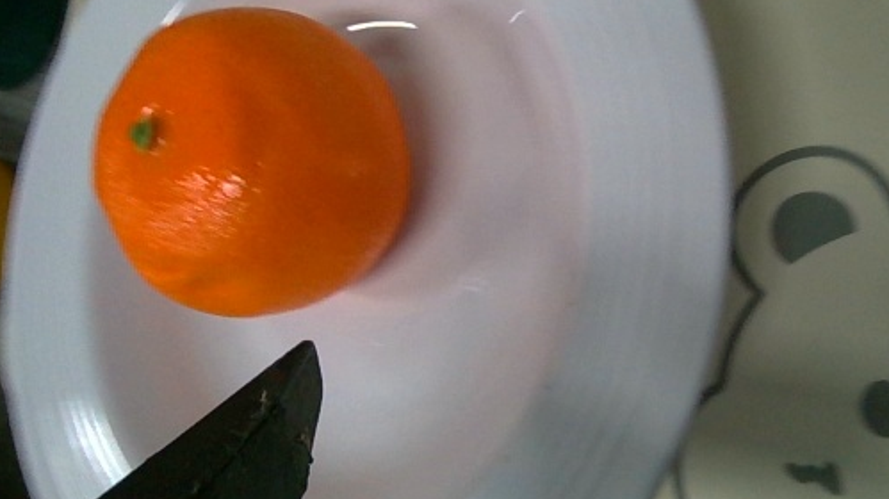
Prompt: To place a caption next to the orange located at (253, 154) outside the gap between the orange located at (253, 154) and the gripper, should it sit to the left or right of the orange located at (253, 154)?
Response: left

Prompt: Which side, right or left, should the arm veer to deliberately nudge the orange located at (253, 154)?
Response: left

